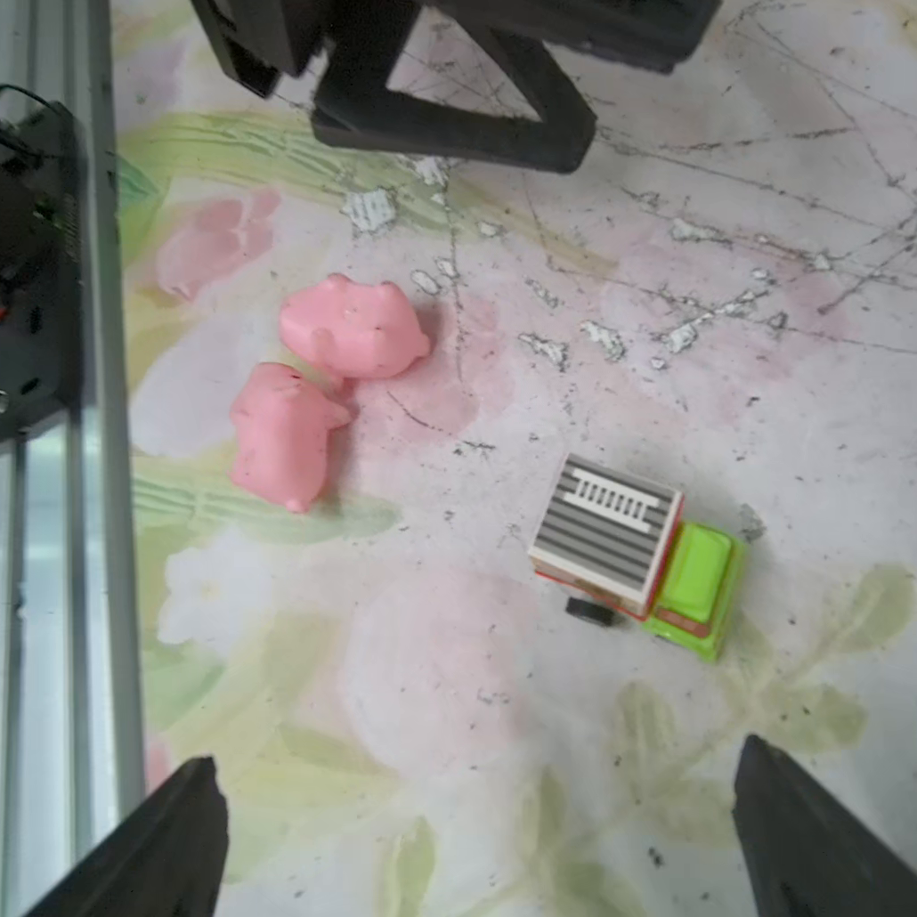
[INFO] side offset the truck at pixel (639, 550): right: 0.04 metres
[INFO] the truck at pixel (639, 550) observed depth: 0.13 metres
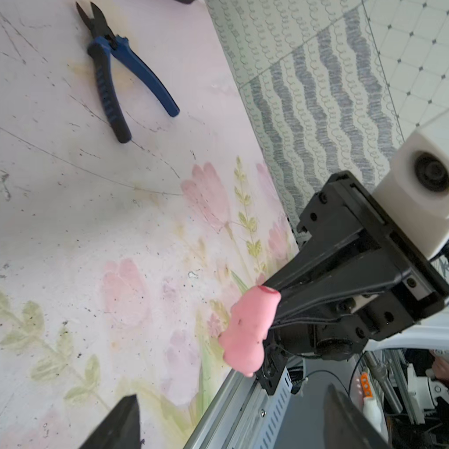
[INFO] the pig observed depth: 0.15 metres
